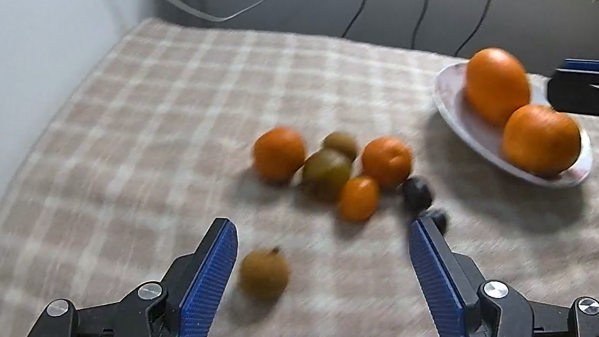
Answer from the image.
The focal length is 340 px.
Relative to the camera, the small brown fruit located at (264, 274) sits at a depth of 15.7 cm.
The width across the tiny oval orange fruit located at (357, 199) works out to 2.6 cm.
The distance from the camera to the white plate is 30.2 cm.
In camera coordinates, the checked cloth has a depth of 22.4 cm.
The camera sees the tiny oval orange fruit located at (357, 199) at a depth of 21.1 cm.
